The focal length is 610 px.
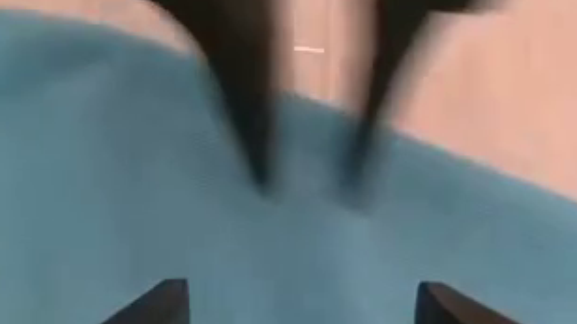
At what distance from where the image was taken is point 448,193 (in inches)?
9.54

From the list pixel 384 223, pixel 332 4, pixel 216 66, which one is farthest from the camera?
pixel 332 4

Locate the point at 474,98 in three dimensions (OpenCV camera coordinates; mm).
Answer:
(79, -27, 267)

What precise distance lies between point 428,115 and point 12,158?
0.546ft

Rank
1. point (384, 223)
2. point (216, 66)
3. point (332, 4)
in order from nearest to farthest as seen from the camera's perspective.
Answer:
point (216, 66) → point (384, 223) → point (332, 4)

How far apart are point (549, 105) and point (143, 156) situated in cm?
17.5

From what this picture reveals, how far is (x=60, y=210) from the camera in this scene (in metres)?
0.21

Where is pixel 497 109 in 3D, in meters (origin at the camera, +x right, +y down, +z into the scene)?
(0.088, -0.022, 0.266)

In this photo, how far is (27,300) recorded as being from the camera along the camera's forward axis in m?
0.20

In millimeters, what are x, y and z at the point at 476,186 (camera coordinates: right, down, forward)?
(74, 10, 246)

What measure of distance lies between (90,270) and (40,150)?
2.07 inches

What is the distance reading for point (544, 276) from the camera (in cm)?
23.1

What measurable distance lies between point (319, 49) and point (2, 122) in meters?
0.13

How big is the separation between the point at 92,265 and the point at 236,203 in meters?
0.06

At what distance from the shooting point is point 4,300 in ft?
0.64

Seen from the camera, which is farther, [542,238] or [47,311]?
[542,238]

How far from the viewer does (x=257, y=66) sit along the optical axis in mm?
189

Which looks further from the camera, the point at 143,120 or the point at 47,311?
the point at 143,120

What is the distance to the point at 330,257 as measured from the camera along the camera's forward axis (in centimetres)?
22.2

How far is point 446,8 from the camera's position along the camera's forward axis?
16.8 cm

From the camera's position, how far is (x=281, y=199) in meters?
0.23

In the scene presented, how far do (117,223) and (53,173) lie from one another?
0.03 meters
